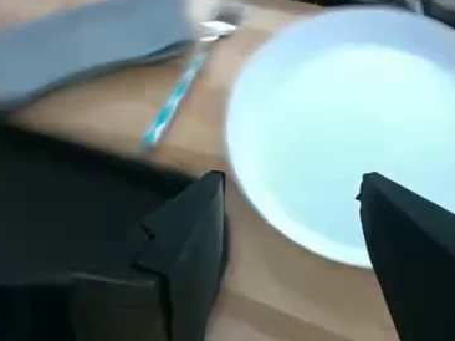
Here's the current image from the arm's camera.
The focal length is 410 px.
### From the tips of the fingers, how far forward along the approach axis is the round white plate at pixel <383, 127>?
26.5 cm

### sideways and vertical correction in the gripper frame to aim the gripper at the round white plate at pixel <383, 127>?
10.4 cm to the right, 8.2 cm down

